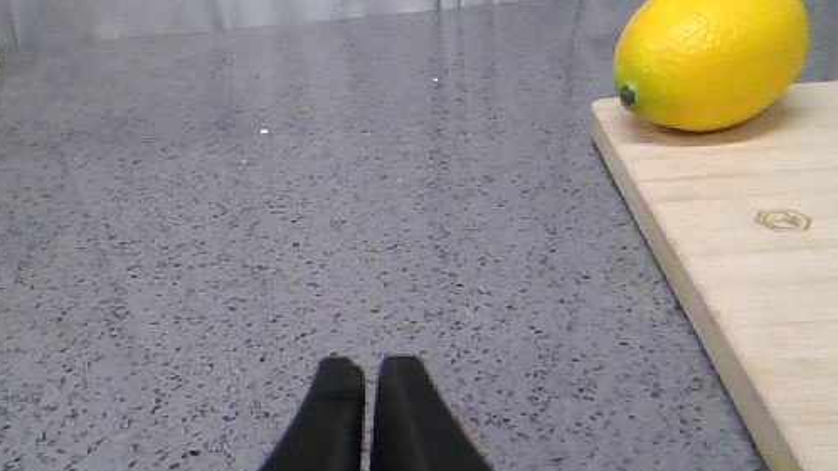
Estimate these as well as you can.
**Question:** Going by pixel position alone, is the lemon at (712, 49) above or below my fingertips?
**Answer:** Above.

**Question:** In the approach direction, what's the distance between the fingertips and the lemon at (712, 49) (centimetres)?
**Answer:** 23.2cm.

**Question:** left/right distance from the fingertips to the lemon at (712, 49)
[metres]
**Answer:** Right by 0.140m.

